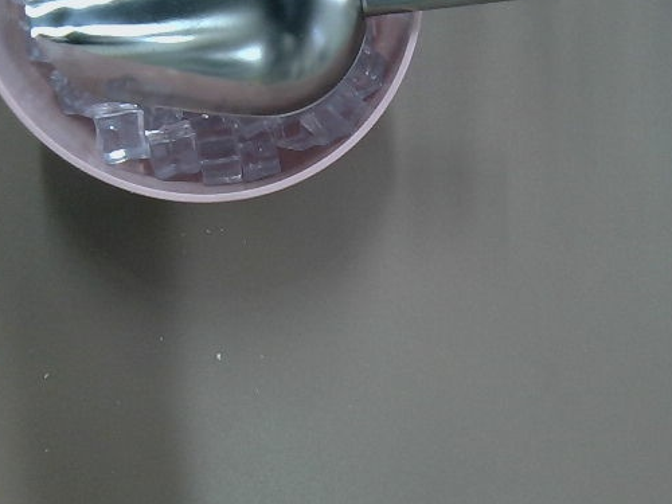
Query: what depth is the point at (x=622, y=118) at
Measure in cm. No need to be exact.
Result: 40 cm
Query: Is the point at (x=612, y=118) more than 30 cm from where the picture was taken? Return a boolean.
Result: true
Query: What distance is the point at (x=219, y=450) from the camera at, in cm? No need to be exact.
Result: 37 cm
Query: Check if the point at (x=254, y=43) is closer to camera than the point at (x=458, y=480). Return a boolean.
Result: true
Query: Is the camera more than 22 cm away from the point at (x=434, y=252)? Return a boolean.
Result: true
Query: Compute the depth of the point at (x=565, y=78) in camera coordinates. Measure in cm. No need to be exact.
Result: 39 cm
